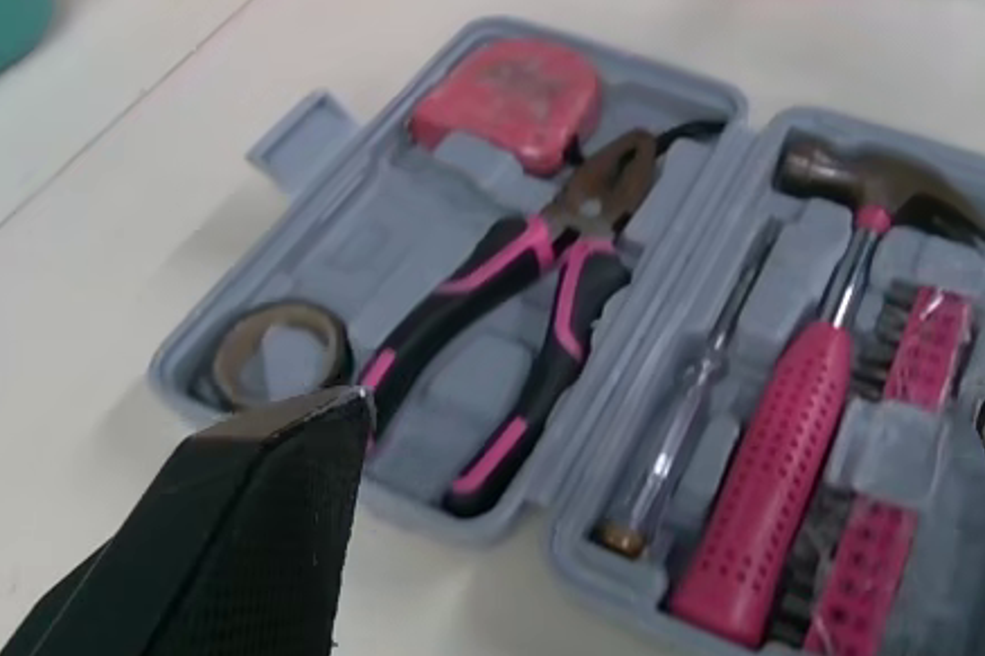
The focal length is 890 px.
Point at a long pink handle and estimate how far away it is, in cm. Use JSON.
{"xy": [724, 591], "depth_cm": 21.5}
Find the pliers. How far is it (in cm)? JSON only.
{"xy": [571, 235], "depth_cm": 29.1}
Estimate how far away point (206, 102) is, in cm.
36.2
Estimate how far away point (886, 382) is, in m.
0.255
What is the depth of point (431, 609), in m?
0.232
